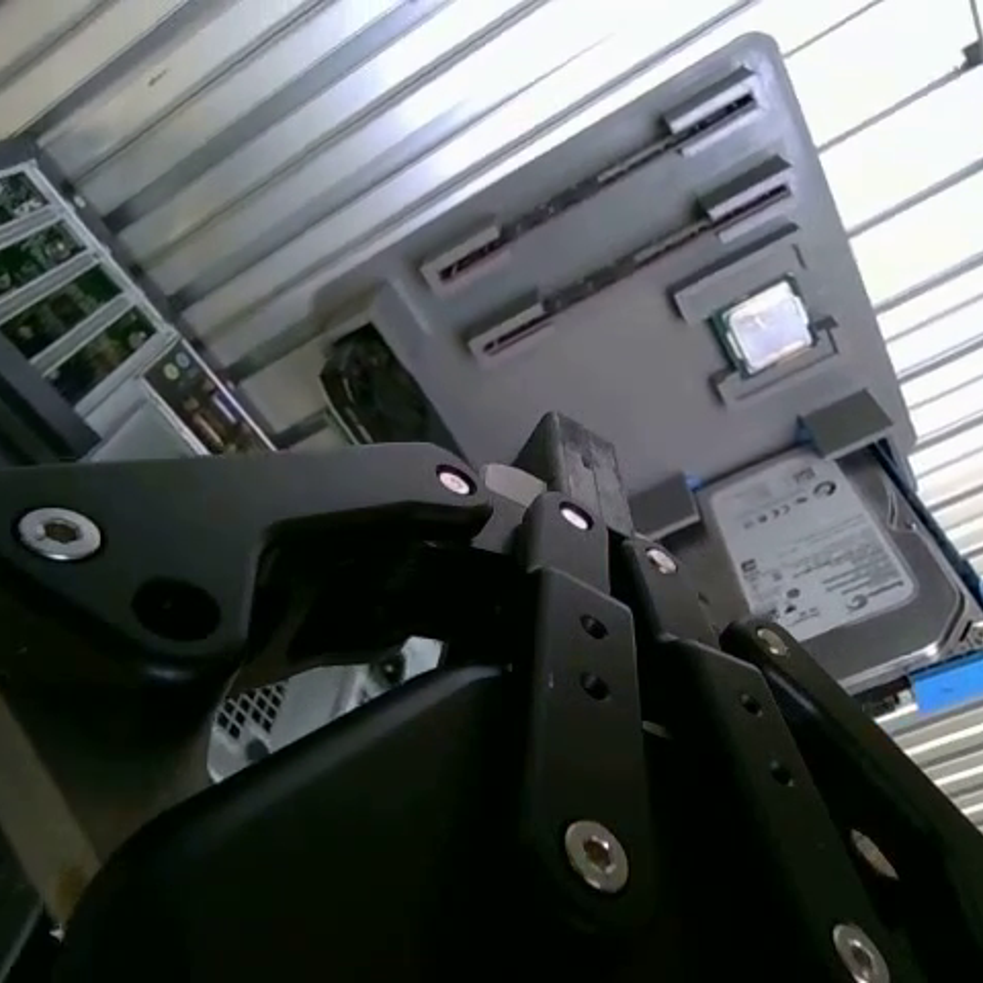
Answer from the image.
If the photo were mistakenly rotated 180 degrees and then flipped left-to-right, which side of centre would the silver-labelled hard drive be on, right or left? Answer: Right.
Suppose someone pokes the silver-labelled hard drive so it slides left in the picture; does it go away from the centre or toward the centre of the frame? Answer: Toward the centre.
